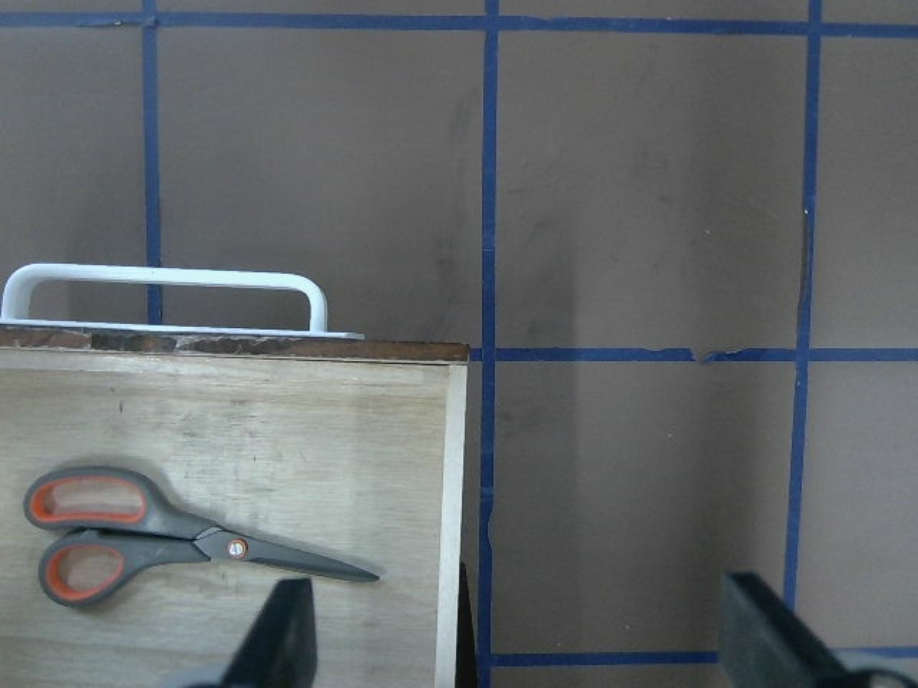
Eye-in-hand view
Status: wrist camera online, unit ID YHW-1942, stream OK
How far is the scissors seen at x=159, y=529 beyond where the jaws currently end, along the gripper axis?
About 20.5 centimetres.
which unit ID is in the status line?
YHW-1942
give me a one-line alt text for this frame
Grey and orange scissors lie inside a wooden drawer with a white handle, next to a dark surface marked with blue lines.
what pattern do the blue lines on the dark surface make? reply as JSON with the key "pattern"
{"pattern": "grid"}
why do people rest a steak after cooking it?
Resting helps the meat hold on to its juices when it's cut.
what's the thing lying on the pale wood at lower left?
It's a pair of scissors.
